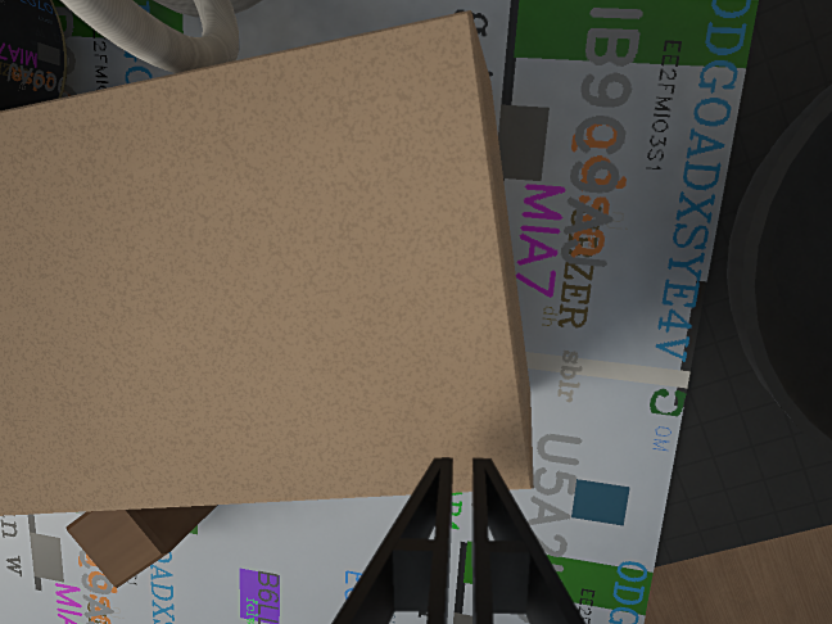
### Are my finger tips less than 0.09 m off from the box seen at (261, 281)? (Y/N)
Y

### I need the approach-axis distance from the fingertips to the cube seen at (132, 537). No need to be exact.
0.05 m

### Which way and how far, horizontally and vertically, to line the fingers up with the cube seen at (132, 537)? No need to be exact.
0.12 m left, 0.06 m down

### How far should the hand move laterally to line up with the spot at pixel (267, 248)? No need to be exact.
0.05 m left

### How far do I shift left or right to line up with the spot at pixel (207, 218)? No need to be exact.
0.06 m left

### distance from camera to the spot at pixel (207, 218)? No need to be exact.
0.11 m

### gripper pushed 0.04 m where it points... still short of the spot at pixel (267, 248)? (Y/N)
N

### How far to go forward till I'm level with the spot at pixel (446, 412)? No need to be exact.
0.01 m

